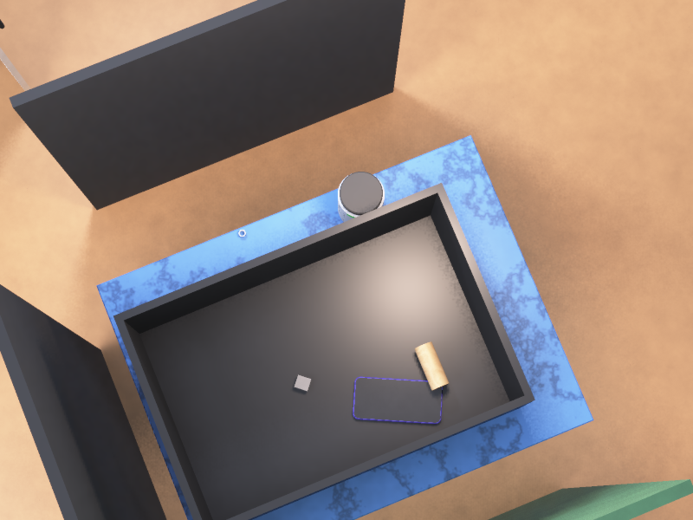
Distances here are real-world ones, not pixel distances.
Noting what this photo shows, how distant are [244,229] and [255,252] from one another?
48 mm

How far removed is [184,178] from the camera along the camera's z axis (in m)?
3.813

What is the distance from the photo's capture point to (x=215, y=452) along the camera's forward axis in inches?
112.93

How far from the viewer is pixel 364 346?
289.9 cm

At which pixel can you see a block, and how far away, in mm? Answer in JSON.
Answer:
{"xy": [302, 383], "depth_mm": 2875}

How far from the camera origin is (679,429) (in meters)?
3.729

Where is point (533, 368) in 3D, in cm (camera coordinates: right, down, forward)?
(33.8, 19.7, 289.7)

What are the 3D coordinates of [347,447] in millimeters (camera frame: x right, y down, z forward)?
(2, 337, 2871)

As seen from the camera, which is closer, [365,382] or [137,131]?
[365,382]

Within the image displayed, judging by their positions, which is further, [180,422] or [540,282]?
[540,282]

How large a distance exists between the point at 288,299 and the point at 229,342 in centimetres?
13.3

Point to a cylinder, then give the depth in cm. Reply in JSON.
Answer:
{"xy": [431, 366], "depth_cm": 285.2}

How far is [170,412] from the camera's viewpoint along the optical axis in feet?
9.435

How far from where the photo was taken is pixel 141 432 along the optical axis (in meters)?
3.721

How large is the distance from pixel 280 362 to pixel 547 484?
1.058m

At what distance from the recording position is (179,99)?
10.442ft

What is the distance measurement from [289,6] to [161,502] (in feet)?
4.388

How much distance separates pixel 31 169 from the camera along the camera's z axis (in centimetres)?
381.5

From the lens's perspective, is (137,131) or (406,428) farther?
(137,131)
